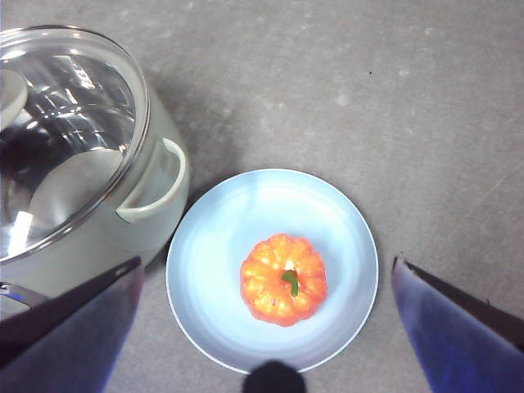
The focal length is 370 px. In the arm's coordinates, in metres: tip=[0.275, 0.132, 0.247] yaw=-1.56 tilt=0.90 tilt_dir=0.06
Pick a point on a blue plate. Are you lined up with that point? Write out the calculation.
Blue plate: at (214, 245)
Going straight down, the gripper lands at: (279, 354)
Gap right in the picture ≈ -0.069 m
Gap up in the picture ≈ 0.105 m
Picture right, in the arm's axes = (cos(yaw), sin(yaw)) = (cos(-1.56), sin(-1.56)) = (0.011, -1.000)
Picture up, in the arm's axes = (-sin(yaw), cos(yaw)) = (1.000, 0.011)
Move = gap right × picture right + gap up × picture up = -0.069 × (0.011, -1.000) + 0.105 × (1.000, 0.011) = (0.104, 0.070) m
Target = tip + move = (0.275, 0.132) + (0.104, 0.070) = (0.379, 0.202) m
Length of the move = √(0.104² + 0.070²) = 0.125 m
Lined up (within 0.02 m)? 0.125 ≥ 0.02, so no
